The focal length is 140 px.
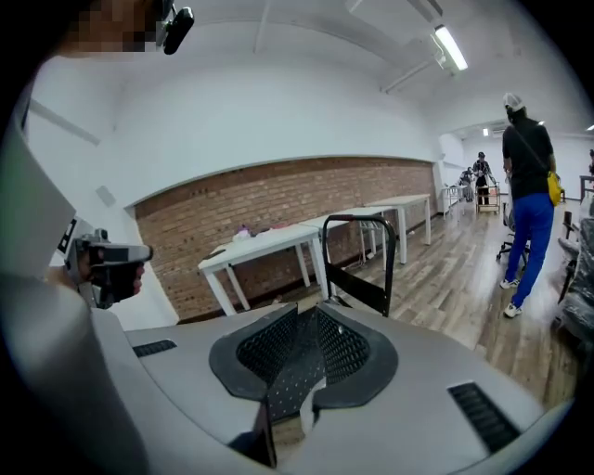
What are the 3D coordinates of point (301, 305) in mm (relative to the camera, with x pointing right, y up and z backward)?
(-36, -682, -1296)

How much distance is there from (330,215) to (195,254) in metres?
1.311

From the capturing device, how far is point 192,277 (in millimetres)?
1168

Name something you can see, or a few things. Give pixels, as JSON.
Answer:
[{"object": "cart deck", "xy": [295, 374]}]

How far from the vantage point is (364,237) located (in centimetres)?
184.2

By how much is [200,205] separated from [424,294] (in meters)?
2.181

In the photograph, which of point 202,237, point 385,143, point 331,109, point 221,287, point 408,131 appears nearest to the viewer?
point 221,287

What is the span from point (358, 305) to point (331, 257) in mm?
721

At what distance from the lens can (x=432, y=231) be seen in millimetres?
2049

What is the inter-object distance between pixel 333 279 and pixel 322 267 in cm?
16.4

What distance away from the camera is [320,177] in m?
1.537

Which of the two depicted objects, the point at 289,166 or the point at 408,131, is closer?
the point at 289,166

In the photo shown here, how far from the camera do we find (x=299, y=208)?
1.492m

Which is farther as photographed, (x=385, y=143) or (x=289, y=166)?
(x=385, y=143)

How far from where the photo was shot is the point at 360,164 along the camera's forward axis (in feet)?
5.657

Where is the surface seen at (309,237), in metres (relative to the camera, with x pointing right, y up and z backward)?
(0.033, -0.010, -0.951)

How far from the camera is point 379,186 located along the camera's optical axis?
1.889m

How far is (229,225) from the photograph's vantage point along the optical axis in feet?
4.132
